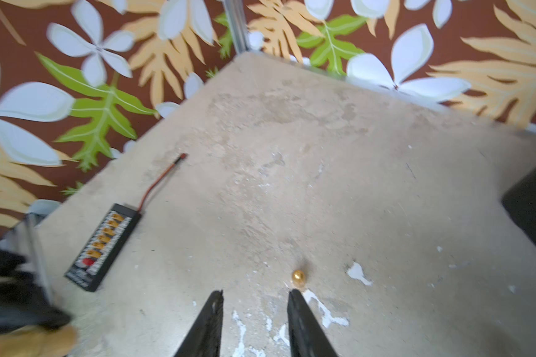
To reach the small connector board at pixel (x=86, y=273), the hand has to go left.
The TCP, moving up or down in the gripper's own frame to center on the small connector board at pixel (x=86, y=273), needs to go 20.8 centimeters down.
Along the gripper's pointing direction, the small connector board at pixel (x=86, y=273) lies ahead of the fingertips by 19.6 centimeters.
